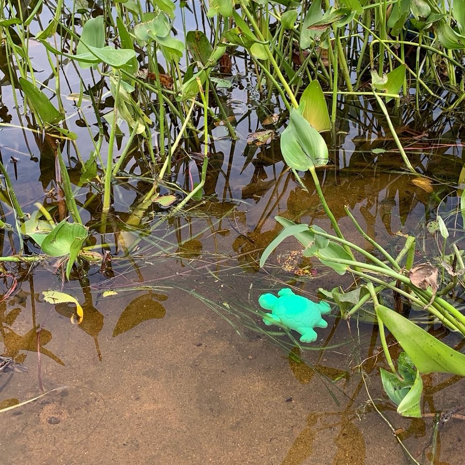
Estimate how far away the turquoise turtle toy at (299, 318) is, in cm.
100.6
